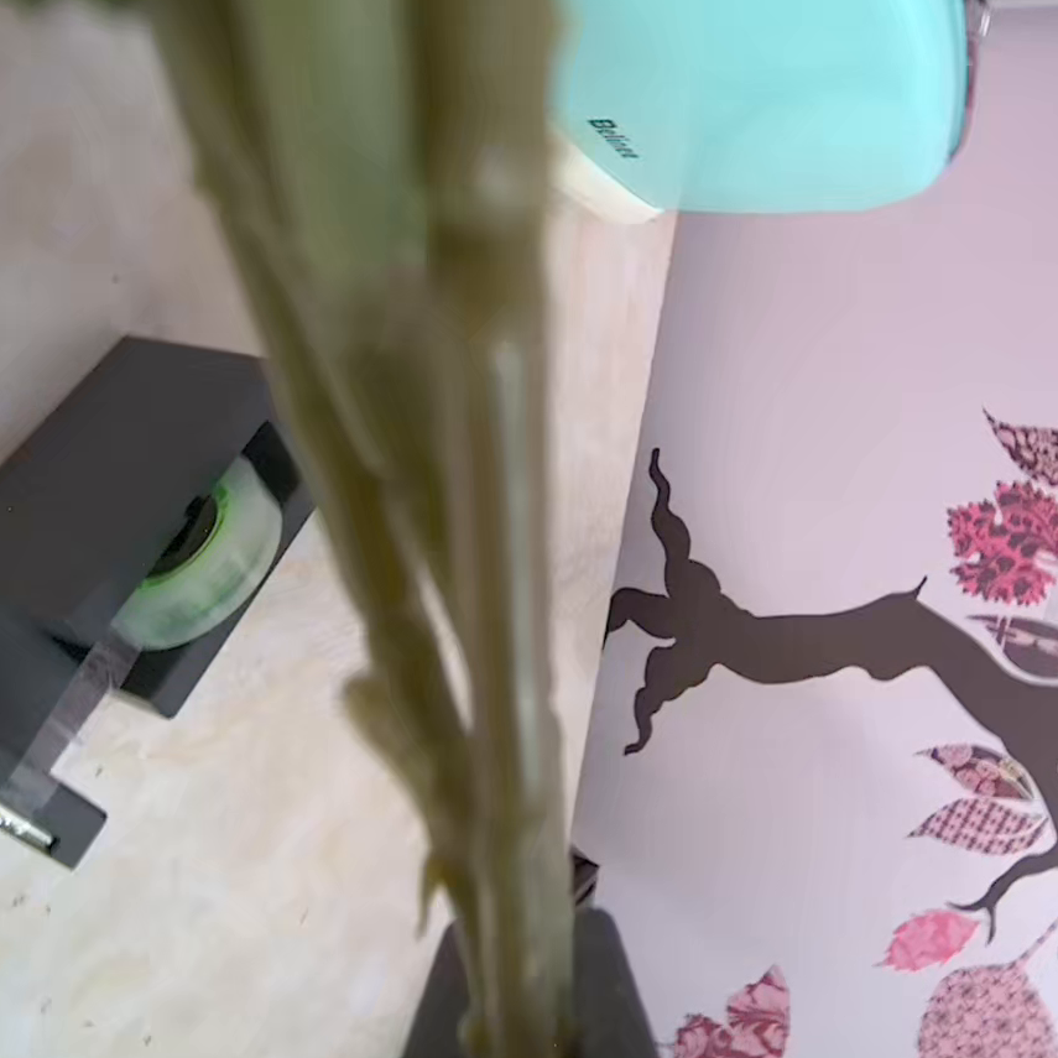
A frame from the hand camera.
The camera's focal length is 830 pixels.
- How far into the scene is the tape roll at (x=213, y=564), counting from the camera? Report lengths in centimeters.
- 19.3 centimeters
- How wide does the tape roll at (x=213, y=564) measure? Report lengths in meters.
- 0.021 meters
